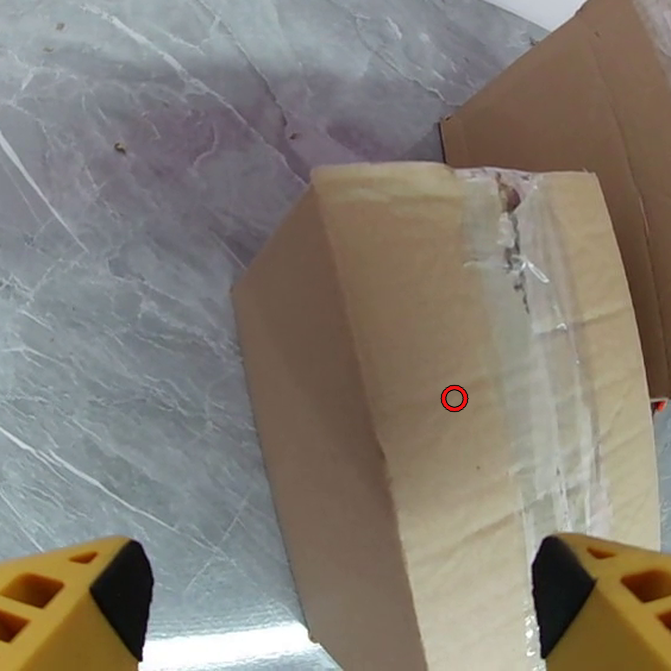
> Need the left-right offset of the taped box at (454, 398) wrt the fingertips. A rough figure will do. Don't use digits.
right: three centimetres
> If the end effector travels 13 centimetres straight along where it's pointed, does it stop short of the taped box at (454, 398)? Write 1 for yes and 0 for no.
0
